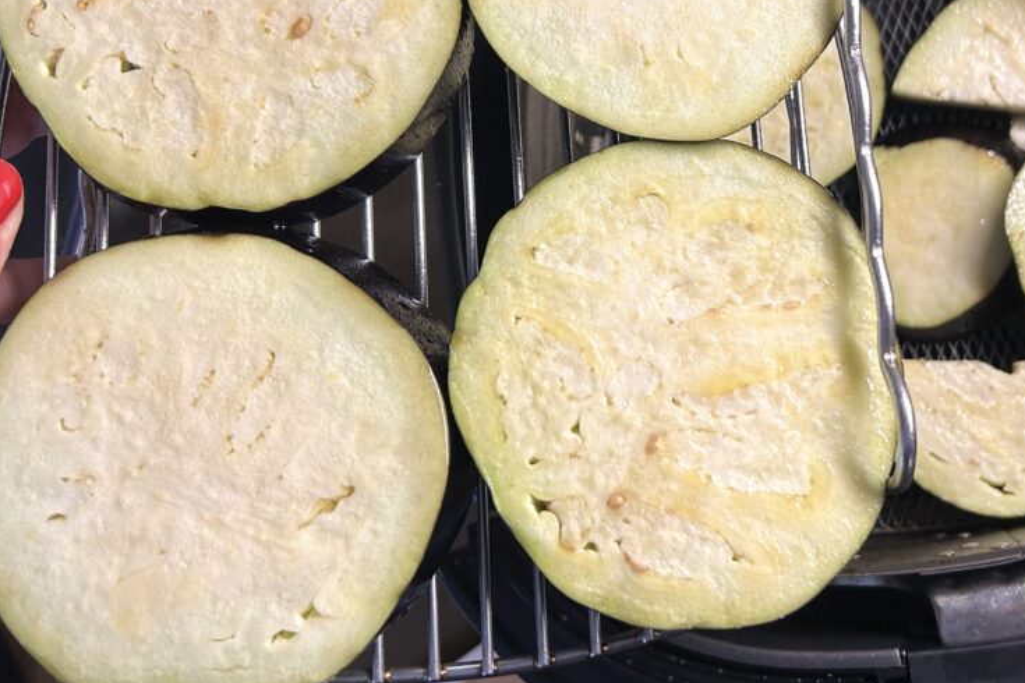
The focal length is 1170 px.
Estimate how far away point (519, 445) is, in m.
0.236
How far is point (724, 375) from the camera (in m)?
0.238
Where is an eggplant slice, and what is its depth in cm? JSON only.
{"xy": [678, 385], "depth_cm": 23.8}
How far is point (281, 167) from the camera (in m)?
0.239
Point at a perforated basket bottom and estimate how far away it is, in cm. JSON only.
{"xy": [902, 16], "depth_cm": 34.6}
